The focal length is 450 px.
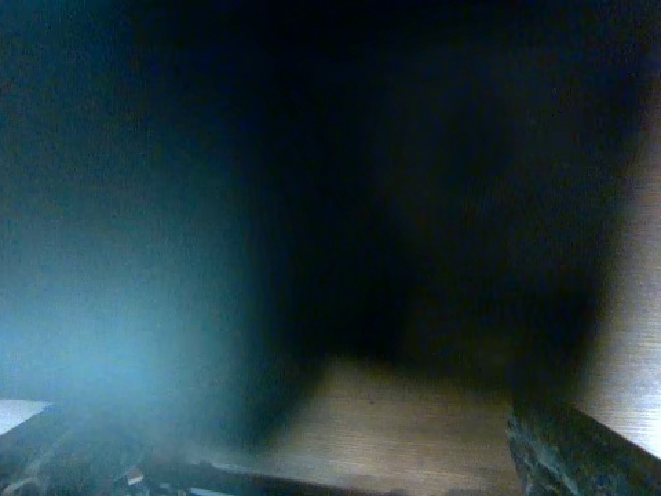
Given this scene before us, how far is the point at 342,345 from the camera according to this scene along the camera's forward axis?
38.0 centimetres

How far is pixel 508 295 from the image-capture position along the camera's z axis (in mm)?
333

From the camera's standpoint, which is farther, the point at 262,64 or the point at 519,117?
the point at 262,64

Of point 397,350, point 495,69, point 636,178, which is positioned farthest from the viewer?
point 397,350

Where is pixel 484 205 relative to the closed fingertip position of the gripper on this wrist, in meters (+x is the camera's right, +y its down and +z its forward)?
(0.116, -0.066, 0.240)

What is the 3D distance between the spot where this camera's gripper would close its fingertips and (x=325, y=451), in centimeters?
33.3

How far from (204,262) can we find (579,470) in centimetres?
37.4

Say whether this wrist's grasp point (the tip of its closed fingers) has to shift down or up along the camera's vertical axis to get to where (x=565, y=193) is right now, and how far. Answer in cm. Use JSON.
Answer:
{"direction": "up", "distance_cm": 7.3}

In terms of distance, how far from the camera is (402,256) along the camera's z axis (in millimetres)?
358

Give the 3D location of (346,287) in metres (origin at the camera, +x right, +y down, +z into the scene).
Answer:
(0.013, 0.033, 0.375)

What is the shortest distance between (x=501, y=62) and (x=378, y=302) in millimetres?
203

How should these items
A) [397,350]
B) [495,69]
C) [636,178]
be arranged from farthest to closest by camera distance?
[397,350] → [495,69] → [636,178]

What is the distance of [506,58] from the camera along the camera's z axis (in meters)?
0.324

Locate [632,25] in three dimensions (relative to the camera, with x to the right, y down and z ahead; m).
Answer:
(0.200, -0.147, 0.294)

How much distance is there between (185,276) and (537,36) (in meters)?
0.349

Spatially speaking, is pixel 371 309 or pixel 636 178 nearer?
pixel 636 178

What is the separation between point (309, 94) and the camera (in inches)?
14.57

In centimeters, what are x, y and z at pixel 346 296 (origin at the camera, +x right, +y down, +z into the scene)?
(1.3, 4.1, 37.6)

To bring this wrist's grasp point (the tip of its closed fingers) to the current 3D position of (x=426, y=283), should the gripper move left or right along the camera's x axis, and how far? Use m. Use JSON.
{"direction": "right", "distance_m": 0.077}

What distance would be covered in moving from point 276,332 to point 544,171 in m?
0.253

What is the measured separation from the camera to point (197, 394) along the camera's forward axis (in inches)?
17.04

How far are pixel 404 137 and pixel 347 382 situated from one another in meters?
0.209

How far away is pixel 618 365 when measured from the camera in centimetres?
30.8

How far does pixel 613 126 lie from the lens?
0.301 meters

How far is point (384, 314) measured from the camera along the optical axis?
36.6 centimetres

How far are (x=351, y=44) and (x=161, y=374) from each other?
35.2 centimetres

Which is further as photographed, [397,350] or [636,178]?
[397,350]
